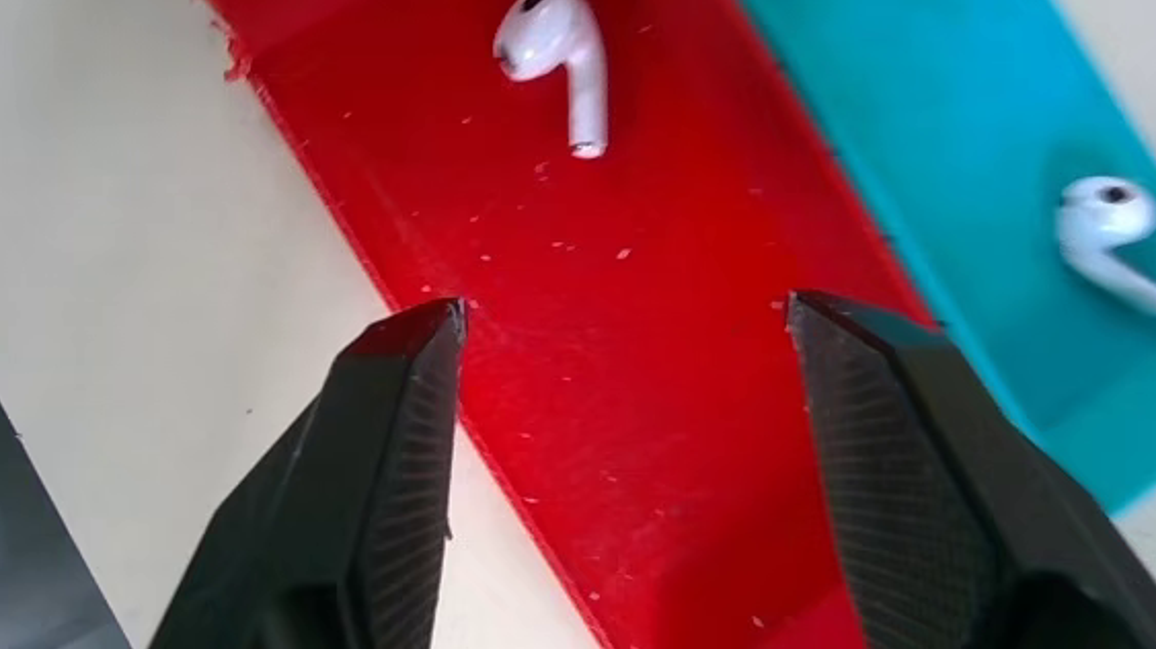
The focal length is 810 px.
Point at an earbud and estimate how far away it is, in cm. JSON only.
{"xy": [547, 33], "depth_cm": 15.3}
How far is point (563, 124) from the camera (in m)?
0.17
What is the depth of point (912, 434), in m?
0.07
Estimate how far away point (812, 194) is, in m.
0.16
